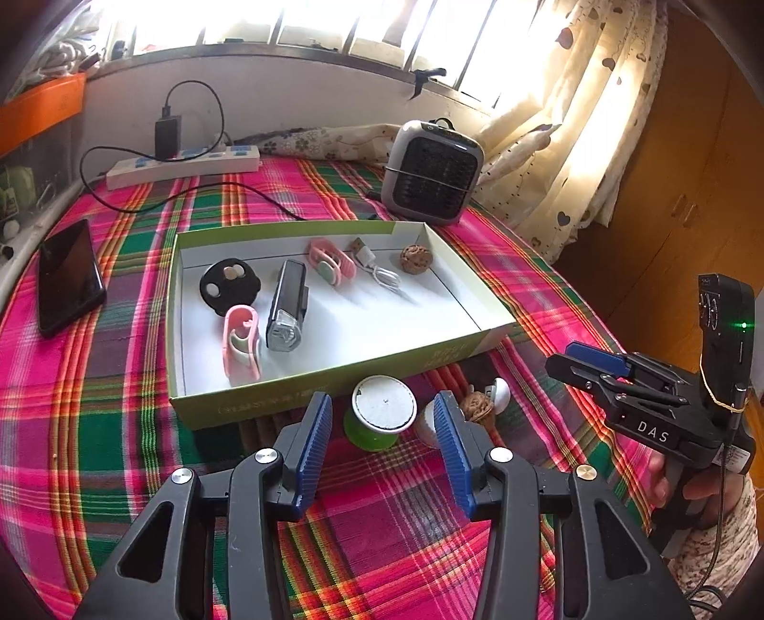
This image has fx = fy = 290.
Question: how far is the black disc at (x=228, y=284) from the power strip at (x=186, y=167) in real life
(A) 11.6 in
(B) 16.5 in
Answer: (A) 11.6 in

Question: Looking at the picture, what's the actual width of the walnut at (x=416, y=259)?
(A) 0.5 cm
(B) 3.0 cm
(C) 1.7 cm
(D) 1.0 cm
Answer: (B) 3.0 cm

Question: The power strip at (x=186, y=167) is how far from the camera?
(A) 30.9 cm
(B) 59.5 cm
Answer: (A) 30.9 cm

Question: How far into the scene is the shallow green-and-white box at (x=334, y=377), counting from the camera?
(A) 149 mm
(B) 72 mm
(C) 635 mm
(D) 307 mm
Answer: (A) 149 mm

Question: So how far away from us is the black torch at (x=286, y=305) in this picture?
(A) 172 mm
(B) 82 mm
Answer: (A) 172 mm

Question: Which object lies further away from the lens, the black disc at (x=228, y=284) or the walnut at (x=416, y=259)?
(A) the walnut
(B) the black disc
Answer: (A) the walnut

